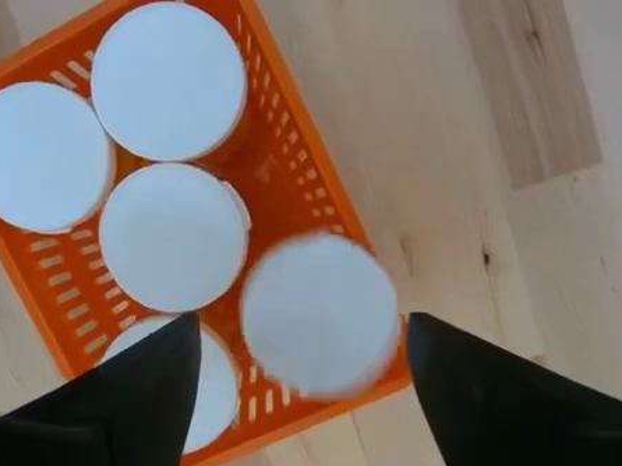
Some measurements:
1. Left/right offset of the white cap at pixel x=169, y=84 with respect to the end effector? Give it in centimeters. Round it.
4cm to the left.
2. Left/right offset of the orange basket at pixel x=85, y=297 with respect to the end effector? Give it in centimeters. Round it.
8cm to the left.
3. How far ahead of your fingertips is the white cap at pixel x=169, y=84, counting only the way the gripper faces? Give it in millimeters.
42mm.
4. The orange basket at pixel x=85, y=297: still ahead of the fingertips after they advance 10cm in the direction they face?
No.
